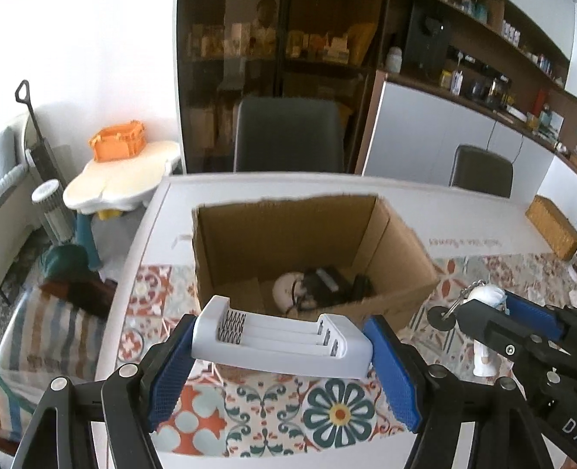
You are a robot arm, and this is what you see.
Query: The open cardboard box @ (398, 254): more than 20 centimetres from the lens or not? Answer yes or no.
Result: yes
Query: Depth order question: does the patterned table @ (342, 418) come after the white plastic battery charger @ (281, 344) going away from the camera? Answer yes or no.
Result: yes
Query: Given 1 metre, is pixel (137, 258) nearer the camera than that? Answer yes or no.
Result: yes
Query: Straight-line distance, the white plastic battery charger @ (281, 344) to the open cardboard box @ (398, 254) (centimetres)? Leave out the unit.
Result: 24.6
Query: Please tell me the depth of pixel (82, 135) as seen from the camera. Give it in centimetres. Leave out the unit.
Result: 123.6
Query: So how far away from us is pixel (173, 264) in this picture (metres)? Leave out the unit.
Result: 0.414
